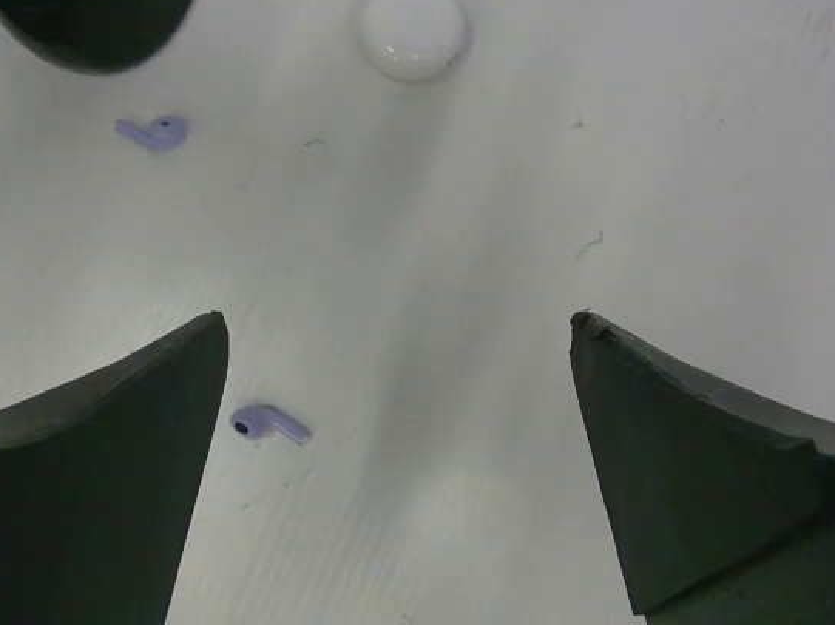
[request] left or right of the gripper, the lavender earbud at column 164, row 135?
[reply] Left
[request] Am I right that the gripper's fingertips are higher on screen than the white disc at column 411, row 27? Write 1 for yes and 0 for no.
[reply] 0
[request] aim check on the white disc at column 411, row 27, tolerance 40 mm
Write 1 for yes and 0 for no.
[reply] 1
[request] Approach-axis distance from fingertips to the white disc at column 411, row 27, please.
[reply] 17.1 cm
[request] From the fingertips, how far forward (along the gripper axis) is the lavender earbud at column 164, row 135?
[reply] 12.9 cm
